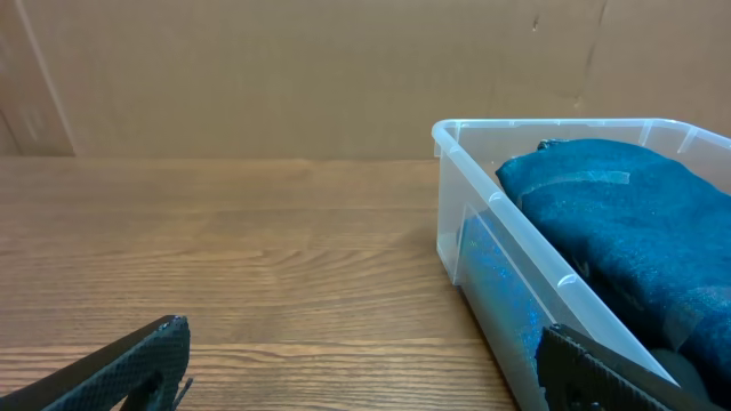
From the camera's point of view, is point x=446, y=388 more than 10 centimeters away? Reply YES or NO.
YES
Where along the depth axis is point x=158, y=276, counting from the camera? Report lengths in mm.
359 millimeters
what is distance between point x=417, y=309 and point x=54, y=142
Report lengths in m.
0.641 meters
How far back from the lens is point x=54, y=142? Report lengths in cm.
59.3 centimeters
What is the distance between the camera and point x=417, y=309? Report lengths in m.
0.331 meters
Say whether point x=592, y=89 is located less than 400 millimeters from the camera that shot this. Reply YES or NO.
NO
